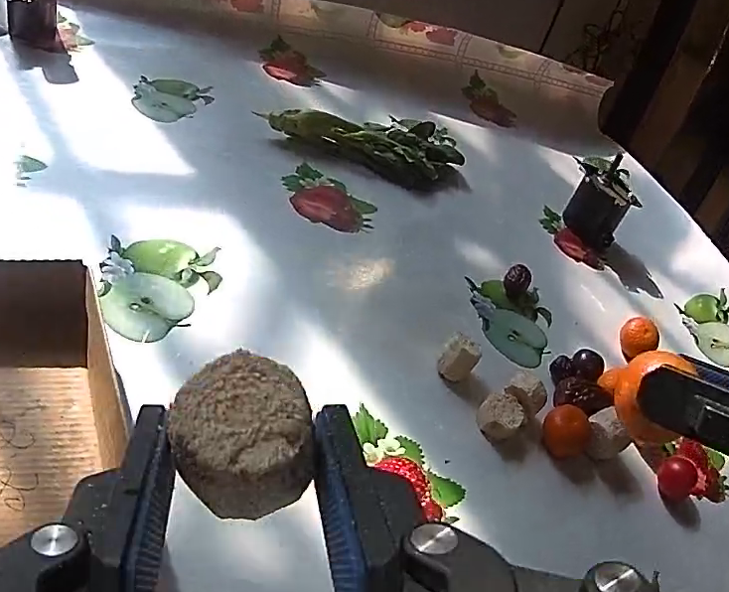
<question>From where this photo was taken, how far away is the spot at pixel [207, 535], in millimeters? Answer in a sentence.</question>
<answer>Relative to the camera, the spot at pixel [207, 535] sits at a depth of 261 millimeters.</answer>
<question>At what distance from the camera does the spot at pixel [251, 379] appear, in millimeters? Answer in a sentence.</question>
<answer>The spot at pixel [251, 379] is at a depth of 115 millimeters.</answer>
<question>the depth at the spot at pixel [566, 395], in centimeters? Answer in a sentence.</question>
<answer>Measured from the camera, the spot at pixel [566, 395] is 38.7 centimeters away.</answer>
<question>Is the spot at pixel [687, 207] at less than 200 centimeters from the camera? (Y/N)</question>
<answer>Y</answer>
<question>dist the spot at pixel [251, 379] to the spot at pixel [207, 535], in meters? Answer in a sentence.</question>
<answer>The real-world distance between the spot at pixel [251, 379] and the spot at pixel [207, 535] is approximately 0.181 meters.</answer>
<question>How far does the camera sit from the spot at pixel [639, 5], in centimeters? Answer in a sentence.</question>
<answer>In camera coordinates, the spot at pixel [639, 5] has a depth of 139.5 centimeters.</answer>
